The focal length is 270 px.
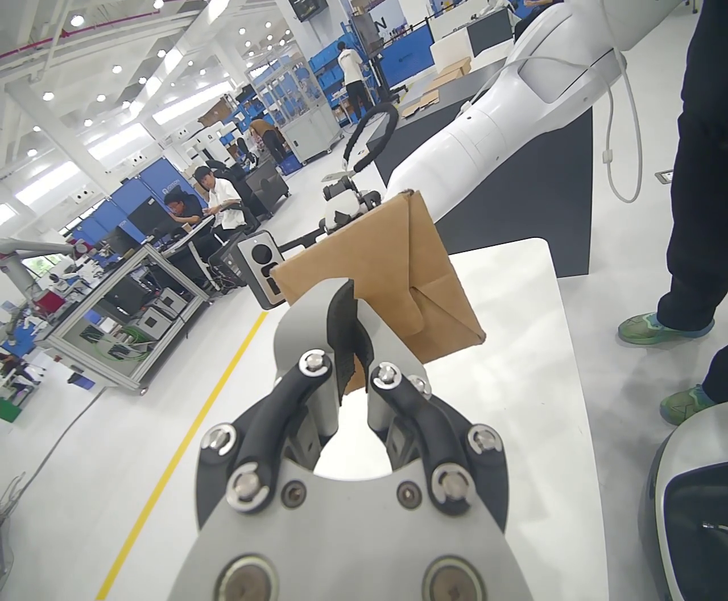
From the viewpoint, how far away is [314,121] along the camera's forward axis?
475.6 centimetres

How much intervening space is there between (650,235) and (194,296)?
3.664m

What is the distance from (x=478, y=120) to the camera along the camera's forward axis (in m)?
0.304

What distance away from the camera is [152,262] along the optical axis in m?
2.857

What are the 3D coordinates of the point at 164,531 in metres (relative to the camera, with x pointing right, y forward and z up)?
(-1.038, 1.364, -1.235)

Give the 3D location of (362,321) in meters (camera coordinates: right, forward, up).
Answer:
(0.003, 0.112, -0.007)

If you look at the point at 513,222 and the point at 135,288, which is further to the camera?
the point at 135,288

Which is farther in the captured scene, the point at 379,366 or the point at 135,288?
the point at 135,288

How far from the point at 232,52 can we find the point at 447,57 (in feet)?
19.686

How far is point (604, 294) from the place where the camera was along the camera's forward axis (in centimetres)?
113.5

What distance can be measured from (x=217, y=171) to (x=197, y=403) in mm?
2772

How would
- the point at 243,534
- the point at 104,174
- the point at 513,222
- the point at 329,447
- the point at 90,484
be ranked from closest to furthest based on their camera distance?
the point at 243,534 < the point at 329,447 < the point at 513,222 < the point at 90,484 < the point at 104,174

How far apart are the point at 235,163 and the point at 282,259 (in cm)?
453.0

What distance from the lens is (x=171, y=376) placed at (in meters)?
2.417

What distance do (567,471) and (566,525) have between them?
0.064 metres

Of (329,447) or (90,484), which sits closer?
(329,447)

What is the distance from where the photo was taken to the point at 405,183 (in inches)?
12.34

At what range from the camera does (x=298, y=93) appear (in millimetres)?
4637

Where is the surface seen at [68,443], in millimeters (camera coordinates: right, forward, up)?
(-3033, 2610, -1469)

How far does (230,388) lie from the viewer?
1899 millimetres

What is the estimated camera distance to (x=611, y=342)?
39.57 inches

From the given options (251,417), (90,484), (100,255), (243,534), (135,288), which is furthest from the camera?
(135,288)

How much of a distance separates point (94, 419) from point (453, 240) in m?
3.764
